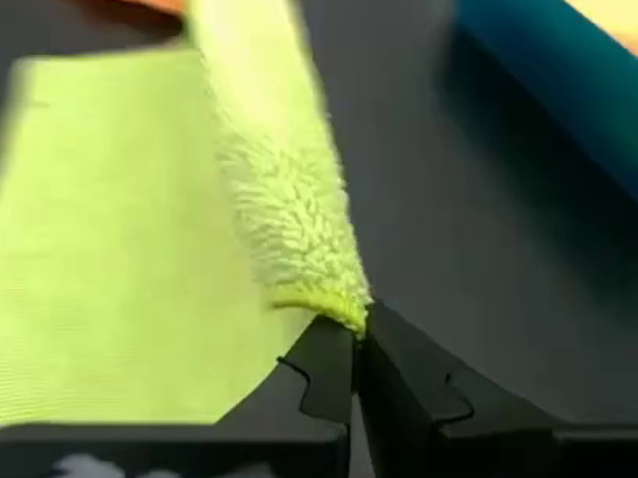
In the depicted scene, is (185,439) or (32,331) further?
(32,331)

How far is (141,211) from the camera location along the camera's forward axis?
26.4cm

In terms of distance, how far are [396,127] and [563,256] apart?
0.12 meters

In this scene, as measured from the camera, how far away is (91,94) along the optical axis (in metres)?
0.32

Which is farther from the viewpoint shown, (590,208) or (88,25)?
(88,25)

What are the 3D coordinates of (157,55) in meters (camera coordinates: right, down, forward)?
(-0.114, -0.129, 0.348)

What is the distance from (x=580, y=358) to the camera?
0.22 metres

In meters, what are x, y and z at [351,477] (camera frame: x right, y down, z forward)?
(0.012, 0.090, 0.190)

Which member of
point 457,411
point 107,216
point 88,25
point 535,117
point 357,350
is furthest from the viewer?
point 88,25

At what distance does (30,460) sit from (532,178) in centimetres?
28.6

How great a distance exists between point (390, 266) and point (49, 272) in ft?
0.55

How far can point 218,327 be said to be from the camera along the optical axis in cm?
22.3

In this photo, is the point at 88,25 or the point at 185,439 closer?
the point at 185,439

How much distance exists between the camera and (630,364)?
21.8 centimetres

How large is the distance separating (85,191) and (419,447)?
0.846 feet

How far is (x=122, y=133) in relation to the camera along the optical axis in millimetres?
300

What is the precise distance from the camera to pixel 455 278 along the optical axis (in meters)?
0.24

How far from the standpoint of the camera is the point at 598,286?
0.24m

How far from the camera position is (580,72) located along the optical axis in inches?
10.69

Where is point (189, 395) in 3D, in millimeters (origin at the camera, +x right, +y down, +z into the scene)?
(-53, 64, 205)

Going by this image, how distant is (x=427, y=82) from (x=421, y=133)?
5.1 cm

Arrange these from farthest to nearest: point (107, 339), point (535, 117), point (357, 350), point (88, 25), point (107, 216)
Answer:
point (88, 25) > point (535, 117) > point (107, 216) > point (107, 339) > point (357, 350)

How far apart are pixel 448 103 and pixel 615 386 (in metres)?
0.19
